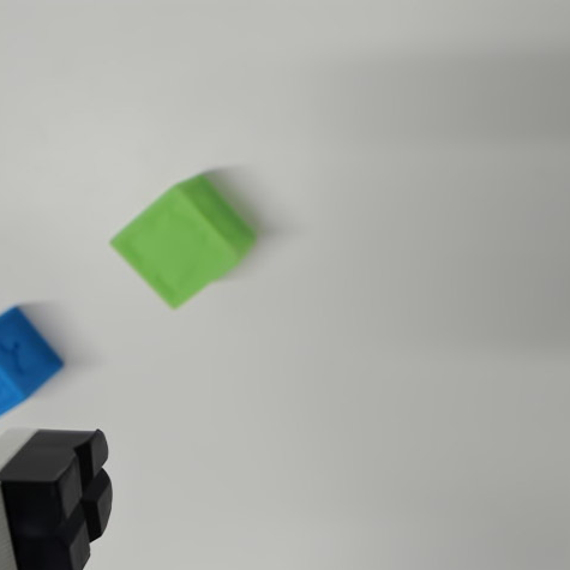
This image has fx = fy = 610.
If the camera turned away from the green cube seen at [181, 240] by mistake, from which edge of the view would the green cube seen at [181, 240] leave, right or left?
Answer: left
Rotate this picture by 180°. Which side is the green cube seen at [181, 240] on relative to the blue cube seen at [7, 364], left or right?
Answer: left
